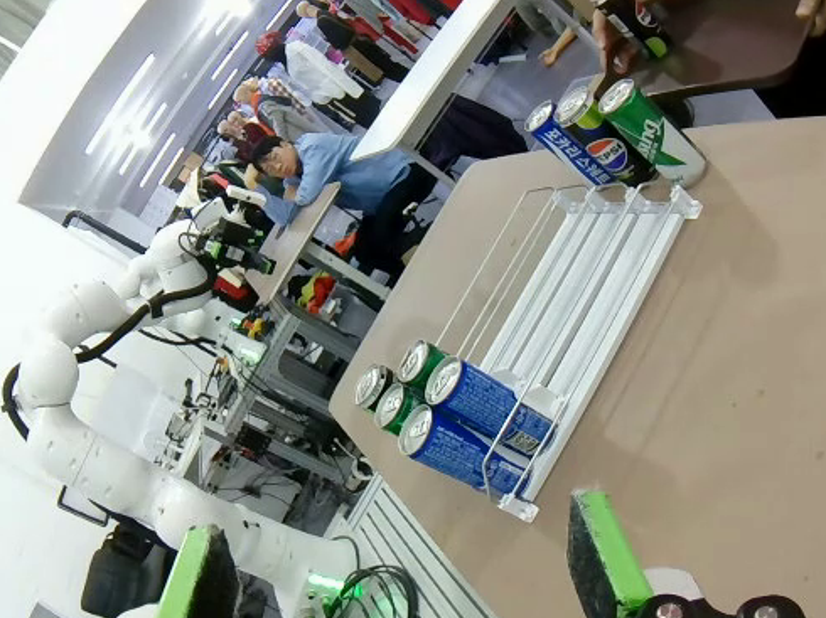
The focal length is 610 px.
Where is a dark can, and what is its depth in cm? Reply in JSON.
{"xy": [580, 117], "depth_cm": 64.6}
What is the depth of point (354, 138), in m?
2.695
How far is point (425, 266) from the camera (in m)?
1.161
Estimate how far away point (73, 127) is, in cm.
377.7
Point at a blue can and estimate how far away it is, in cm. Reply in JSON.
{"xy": [461, 389], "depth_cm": 55.8}
